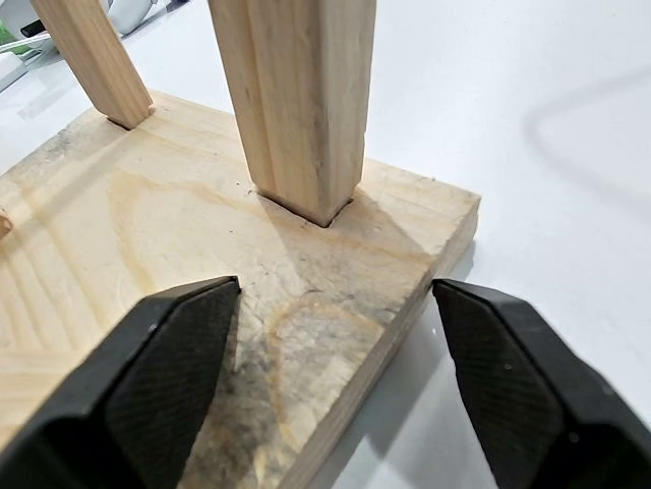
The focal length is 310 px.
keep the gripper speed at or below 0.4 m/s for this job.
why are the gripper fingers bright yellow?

they aren't yellow, they're black.

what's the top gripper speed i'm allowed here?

the top gripper speed is 0.4 m/s.

How far away does pixel column 593, row 320 sit from the point where this was shot? In cm, please.

10.2 centimeters

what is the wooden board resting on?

the wooden board is resting on a white surface.

Is pixel column 212, row 457 set back farther from the camera than the seat board at column 153, row 203? Return a boolean.

false

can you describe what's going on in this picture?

a pale wooden board lies on a white surface, with square wooden posts set into slots in it. two dark gripper fingers reach in from the bottom, one on each side of the board's edge. a few blurry items sit in the top left corner.

